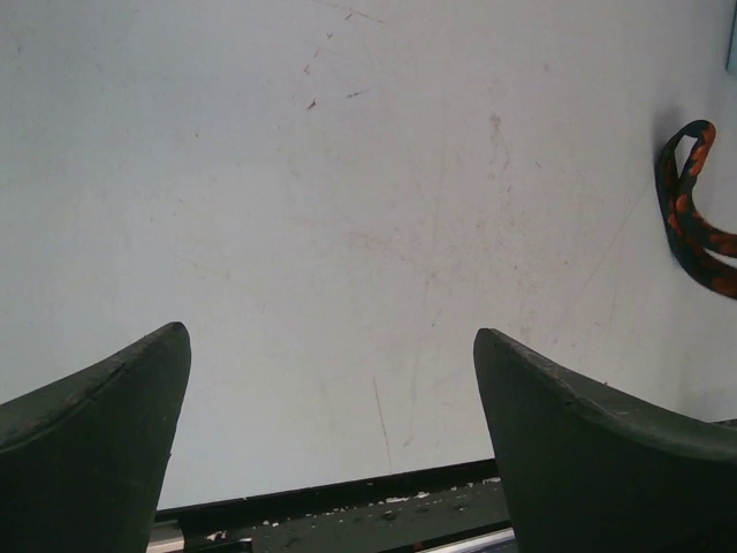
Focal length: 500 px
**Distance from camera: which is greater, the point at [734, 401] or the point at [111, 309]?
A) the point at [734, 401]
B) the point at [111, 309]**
A) the point at [734, 401]

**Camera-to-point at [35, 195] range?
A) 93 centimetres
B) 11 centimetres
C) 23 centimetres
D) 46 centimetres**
C) 23 centimetres

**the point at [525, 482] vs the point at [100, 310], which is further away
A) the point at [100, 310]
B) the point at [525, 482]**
A) the point at [100, 310]

